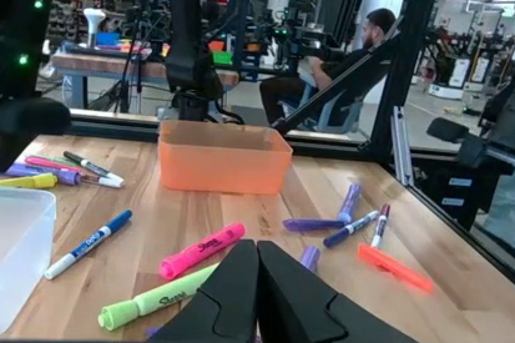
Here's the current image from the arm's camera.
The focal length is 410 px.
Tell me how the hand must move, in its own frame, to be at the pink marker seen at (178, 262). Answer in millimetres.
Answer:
left by 54, down by 136 and forward by 238
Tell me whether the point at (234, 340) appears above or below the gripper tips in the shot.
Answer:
below
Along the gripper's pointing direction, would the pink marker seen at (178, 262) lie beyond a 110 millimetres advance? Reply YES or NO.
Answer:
YES
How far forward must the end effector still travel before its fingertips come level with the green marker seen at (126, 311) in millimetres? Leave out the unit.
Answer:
169
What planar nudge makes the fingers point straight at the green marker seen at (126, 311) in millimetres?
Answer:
left by 88 and down by 140
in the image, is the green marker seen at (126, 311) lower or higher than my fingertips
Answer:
lower
